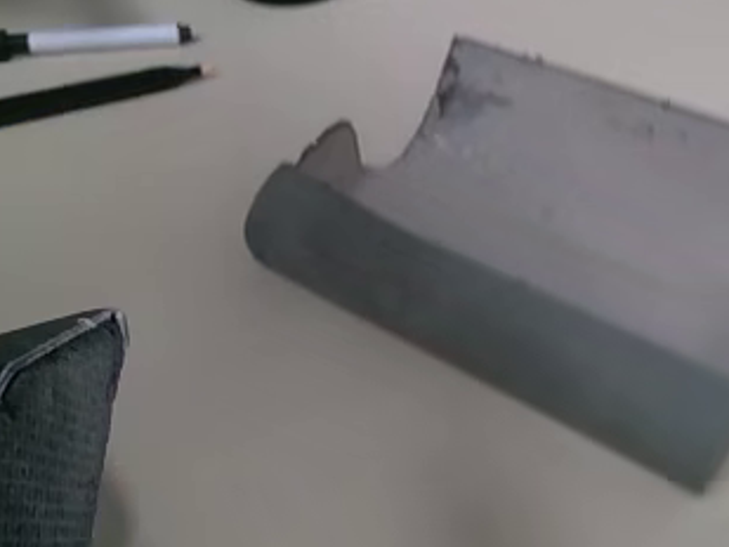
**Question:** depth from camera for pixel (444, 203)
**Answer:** 0.323 meters

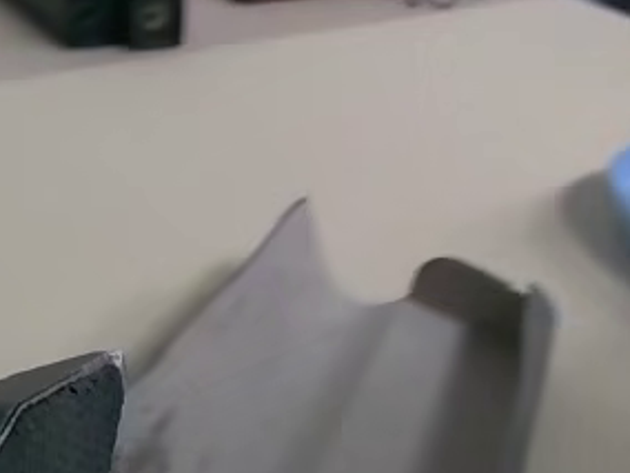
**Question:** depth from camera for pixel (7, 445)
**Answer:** 0.072 meters

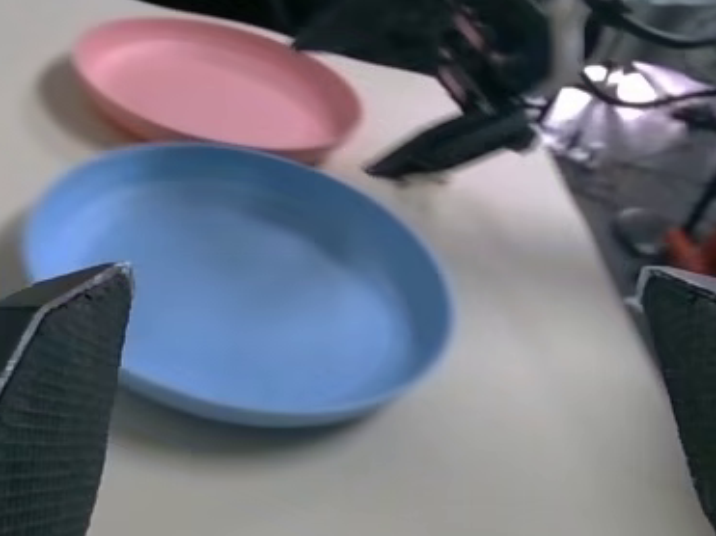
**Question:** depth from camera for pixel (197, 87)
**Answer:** 0.516 meters

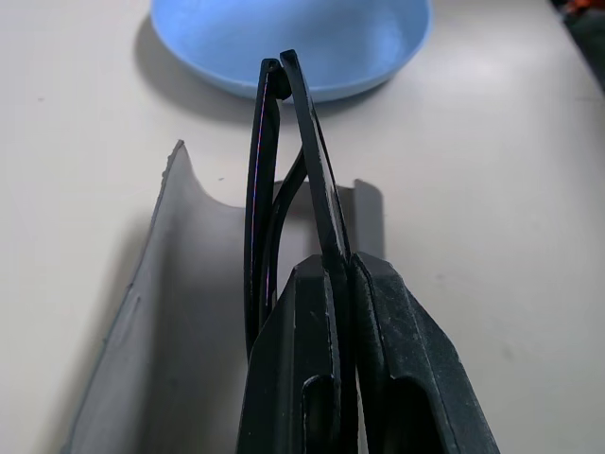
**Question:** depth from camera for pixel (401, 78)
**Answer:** 0.241 meters

